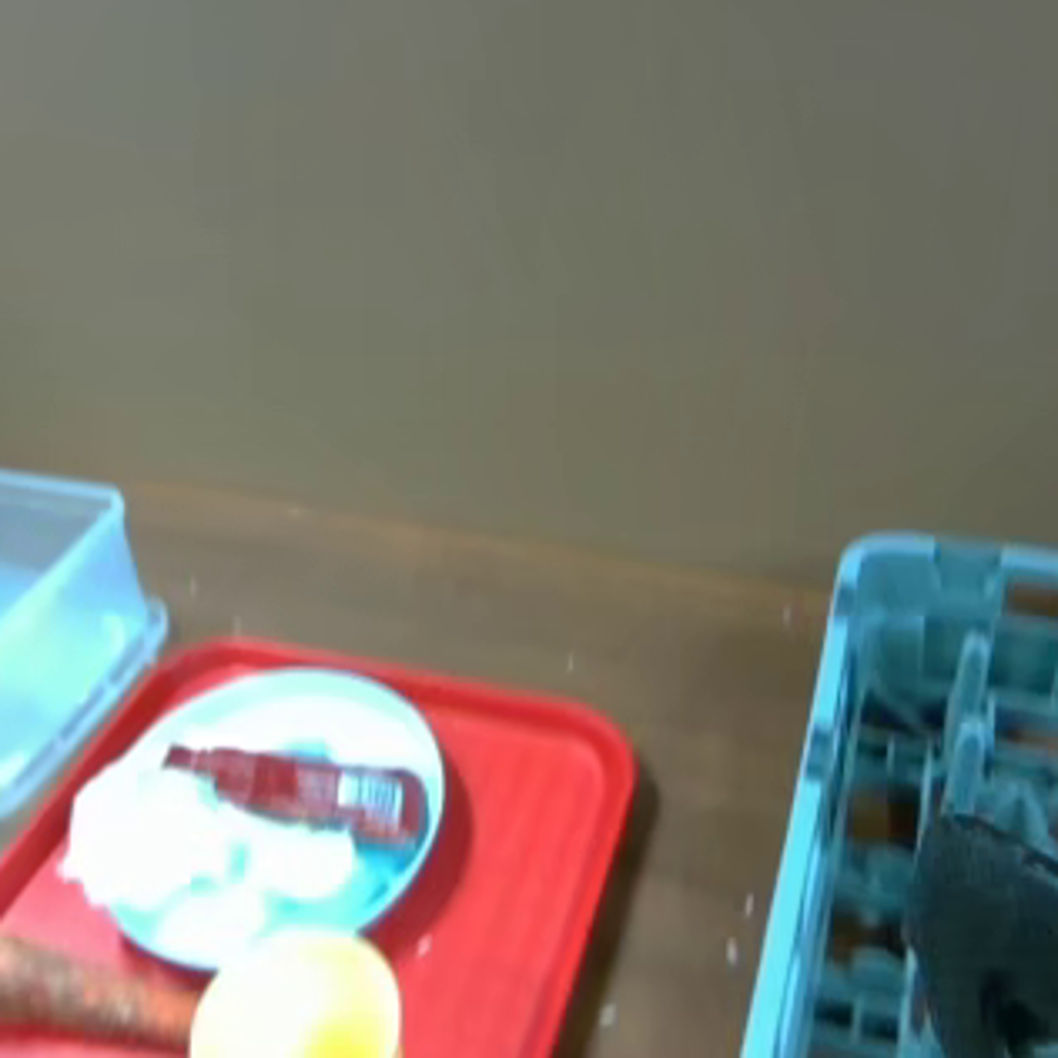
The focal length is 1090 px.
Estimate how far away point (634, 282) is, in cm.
60.4
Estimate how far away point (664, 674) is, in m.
0.619
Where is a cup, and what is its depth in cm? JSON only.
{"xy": [296, 1009], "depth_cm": 42.5}
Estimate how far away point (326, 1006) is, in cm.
42.6
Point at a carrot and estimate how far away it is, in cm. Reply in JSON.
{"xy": [15, 982], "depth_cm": 48.5}
